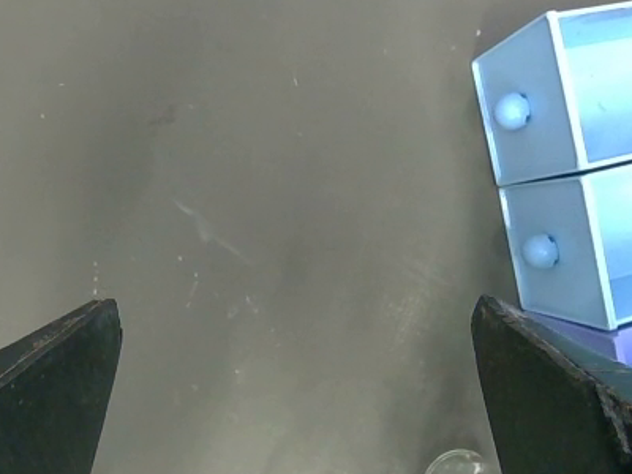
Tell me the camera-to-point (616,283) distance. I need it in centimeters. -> 36.8 cm
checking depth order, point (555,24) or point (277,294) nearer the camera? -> Point (555,24)
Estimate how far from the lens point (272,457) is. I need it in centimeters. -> 33.4 cm
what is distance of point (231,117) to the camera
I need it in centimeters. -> 32.5 cm
